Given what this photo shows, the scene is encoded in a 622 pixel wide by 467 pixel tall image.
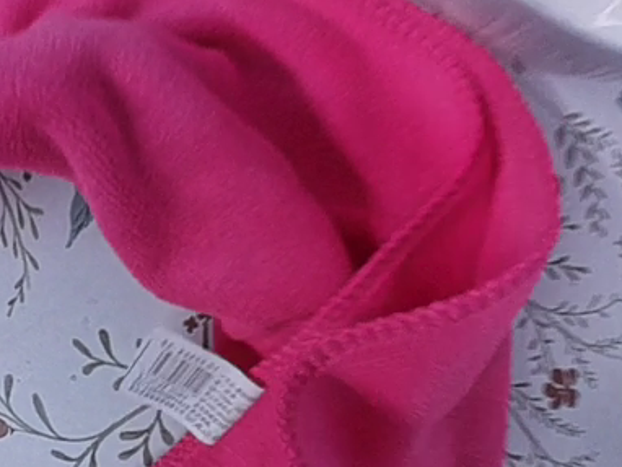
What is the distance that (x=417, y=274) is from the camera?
14.2cm

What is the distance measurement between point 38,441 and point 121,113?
10.1 centimetres

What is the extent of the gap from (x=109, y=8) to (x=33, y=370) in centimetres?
10.6

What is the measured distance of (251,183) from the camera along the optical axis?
126 mm

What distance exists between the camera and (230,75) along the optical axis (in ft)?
0.462

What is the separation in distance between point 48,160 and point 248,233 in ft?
0.163

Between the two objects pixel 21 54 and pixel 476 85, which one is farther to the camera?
pixel 476 85

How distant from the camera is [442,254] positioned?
0.144 metres

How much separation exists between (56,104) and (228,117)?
4.0cm

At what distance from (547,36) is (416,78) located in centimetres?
4.7

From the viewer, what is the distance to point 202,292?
128mm

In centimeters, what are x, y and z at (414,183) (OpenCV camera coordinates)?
(2.8, -1.4, 14.9)

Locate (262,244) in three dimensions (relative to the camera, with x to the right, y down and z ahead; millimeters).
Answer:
(-11, 3, 127)

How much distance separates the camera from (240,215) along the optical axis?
12.5cm

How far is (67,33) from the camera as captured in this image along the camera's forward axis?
4.56 inches

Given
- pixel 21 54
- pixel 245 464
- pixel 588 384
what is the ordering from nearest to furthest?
pixel 21 54 → pixel 245 464 → pixel 588 384

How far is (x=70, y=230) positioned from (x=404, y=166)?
3.74 inches

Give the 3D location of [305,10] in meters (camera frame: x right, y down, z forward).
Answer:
(-0.001, -0.063, 0.148)

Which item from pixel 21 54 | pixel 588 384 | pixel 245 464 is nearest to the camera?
pixel 21 54

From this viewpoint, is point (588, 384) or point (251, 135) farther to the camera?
point (588, 384)

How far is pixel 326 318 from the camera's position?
13.0 centimetres

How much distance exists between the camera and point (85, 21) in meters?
0.120

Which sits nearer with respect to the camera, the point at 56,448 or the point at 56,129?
the point at 56,129
